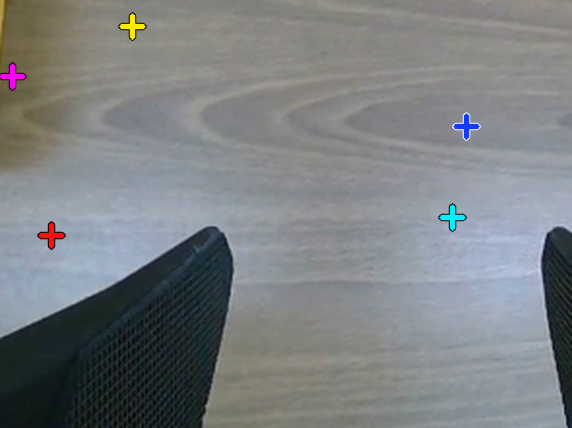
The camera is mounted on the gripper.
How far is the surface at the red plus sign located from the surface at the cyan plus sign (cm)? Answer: 15
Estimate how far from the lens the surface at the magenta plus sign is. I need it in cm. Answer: 30
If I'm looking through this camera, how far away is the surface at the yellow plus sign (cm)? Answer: 31
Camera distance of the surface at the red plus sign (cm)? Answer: 29
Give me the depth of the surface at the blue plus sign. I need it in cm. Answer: 31
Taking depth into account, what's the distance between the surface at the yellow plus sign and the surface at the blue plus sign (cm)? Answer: 14
